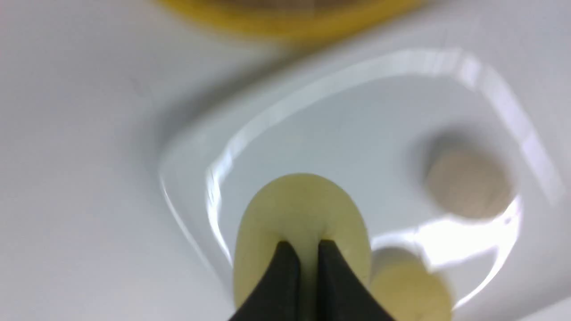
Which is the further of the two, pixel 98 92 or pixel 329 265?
pixel 98 92

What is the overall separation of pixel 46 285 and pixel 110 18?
183mm

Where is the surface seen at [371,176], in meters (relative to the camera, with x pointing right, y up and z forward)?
(0.057, -0.007, 0.273)

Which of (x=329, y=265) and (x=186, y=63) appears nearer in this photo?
(x=329, y=265)

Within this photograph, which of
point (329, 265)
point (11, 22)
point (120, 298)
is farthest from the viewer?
point (120, 298)

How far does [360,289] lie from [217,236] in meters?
0.196

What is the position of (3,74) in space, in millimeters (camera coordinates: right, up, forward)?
(-175, 56, 249)

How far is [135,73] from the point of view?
0.838 feet

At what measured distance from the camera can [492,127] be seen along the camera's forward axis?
0.894ft

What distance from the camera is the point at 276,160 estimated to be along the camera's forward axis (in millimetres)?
265

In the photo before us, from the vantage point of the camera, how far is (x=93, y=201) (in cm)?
26.6

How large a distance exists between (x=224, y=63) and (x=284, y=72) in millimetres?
39

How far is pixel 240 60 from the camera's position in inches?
10.21

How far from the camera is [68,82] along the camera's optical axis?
25.3 centimetres

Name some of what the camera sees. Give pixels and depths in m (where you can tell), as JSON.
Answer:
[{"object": "yellow bun", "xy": [303, 205]}, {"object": "plate", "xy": [334, 133], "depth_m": 0.265}]

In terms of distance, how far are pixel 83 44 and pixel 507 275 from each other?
0.329 meters

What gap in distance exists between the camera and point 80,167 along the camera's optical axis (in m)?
0.262

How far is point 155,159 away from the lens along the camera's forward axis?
0.265m
